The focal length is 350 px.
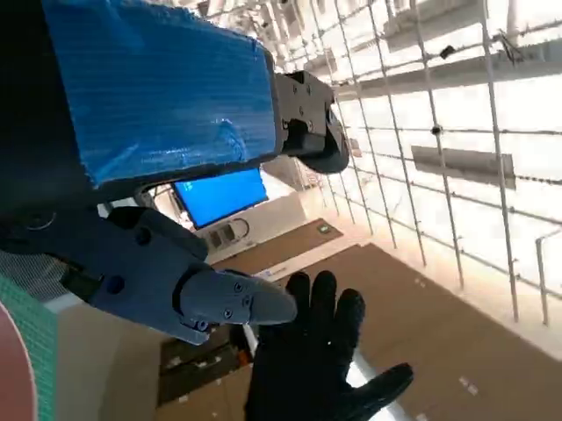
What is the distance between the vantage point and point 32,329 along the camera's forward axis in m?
0.454

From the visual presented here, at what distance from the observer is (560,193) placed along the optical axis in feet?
6.966

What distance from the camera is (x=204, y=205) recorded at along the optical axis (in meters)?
1.403

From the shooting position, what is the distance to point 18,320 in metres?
0.432
